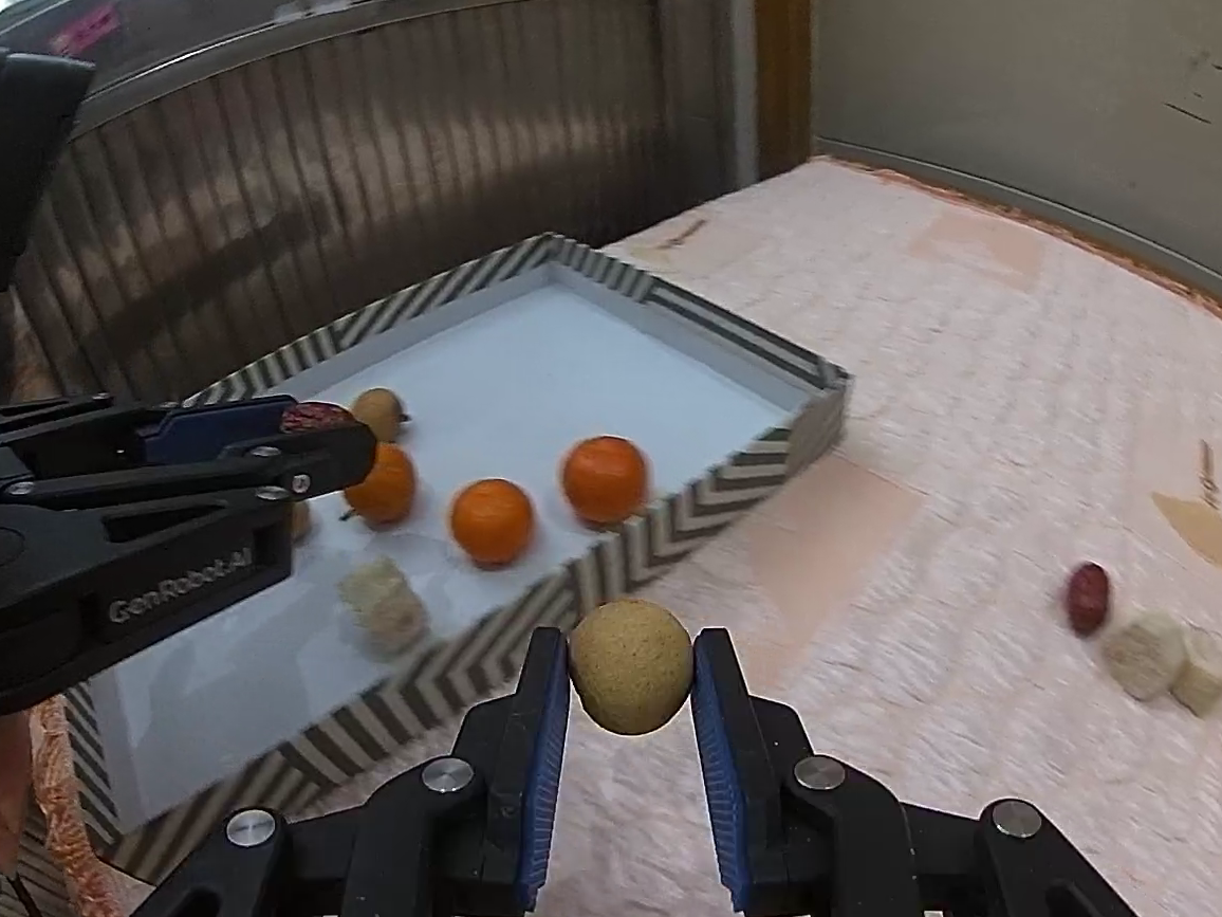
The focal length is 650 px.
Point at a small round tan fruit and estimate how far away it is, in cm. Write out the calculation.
Position in the image: (632, 657)
Edge pixels: (631, 600), (631, 735)
Size in pixels = 735 - 600 = 135 px
Physical size: about 2.4 cm
Distance = focal length * physical size / size in pixels = 650 * 2.4 / 135 = 11.6 cm
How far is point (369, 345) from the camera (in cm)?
34.3
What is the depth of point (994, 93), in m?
0.537
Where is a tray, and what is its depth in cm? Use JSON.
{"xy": [544, 342], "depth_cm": 35.1}
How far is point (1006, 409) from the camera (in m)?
0.288
